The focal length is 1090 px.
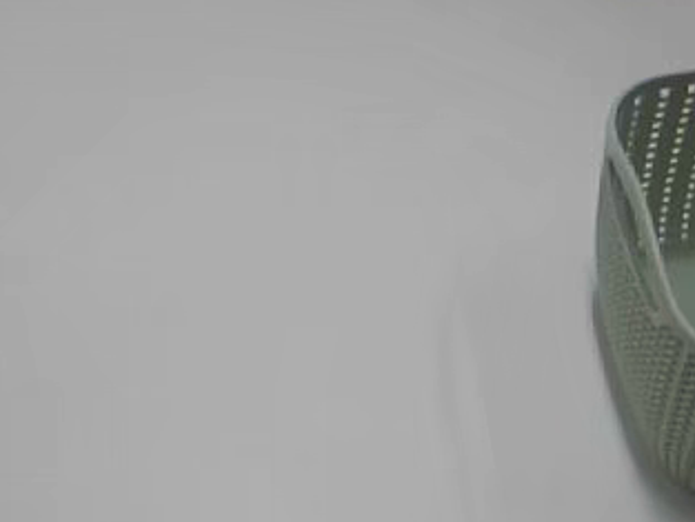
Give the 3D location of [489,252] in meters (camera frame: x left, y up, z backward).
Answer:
(-0.062, 0.004, -0.473)

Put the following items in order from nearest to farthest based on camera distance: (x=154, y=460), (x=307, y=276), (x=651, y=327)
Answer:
(x=651, y=327) → (x=154, y=460) → (x=307, y=276)

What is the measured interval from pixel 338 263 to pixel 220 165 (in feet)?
0.278

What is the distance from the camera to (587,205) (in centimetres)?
49.3

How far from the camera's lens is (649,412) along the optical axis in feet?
1.206

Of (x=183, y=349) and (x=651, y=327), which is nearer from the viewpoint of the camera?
(x=651, y=327)

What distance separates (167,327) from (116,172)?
100mm

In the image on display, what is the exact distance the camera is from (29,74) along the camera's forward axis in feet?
1.852

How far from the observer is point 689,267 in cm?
46.4

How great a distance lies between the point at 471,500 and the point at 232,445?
3.62 inches

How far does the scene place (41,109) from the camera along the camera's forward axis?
546mm

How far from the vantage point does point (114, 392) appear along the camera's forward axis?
1.398 feet

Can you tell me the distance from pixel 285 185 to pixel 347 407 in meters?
0.130

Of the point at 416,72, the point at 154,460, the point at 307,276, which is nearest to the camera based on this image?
the point at 154,460

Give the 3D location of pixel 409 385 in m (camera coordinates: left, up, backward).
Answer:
(-0.024, -0.049, -0.423)

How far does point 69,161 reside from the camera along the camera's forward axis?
520 mm

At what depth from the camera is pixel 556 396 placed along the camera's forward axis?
0.418 metres

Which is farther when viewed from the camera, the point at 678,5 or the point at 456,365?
the point at 678,5

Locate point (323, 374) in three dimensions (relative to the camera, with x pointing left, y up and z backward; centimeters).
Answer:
(1.0, -4.5, -42.8)

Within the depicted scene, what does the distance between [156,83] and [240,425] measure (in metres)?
0.217

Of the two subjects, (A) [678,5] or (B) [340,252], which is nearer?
(B) [340,252]

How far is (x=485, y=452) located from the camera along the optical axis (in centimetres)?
40.1

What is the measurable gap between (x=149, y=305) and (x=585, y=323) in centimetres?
18.0
